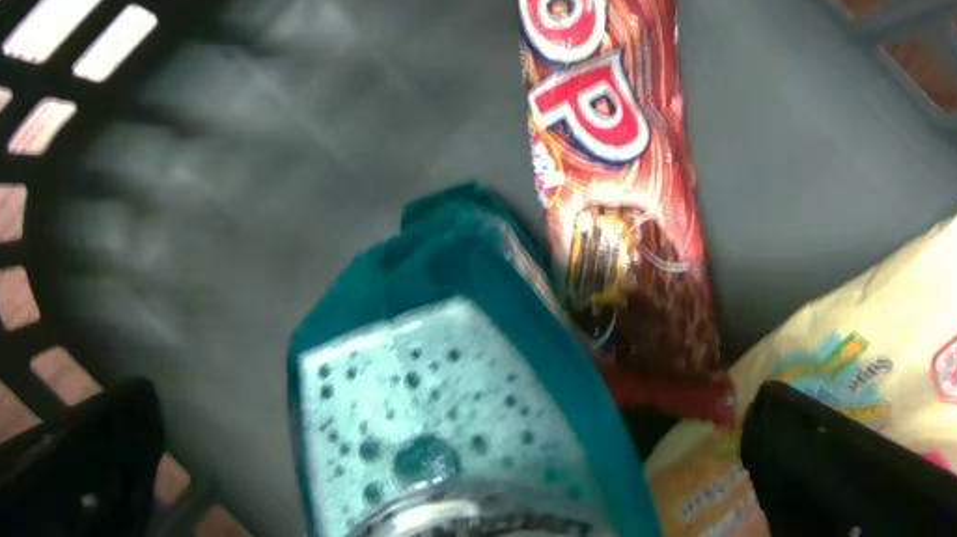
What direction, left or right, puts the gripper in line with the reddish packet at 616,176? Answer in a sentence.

Relative to the end effector, the reddish packet at 616,176 falls on the right.

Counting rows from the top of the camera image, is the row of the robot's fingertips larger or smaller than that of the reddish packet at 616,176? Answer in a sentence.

The row number is larger for the robot's fingertips.

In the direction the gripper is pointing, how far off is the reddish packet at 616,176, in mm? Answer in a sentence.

The along-axis distance from the fingertips to the reddish packet at 616,176 works out to 88 millimetres.

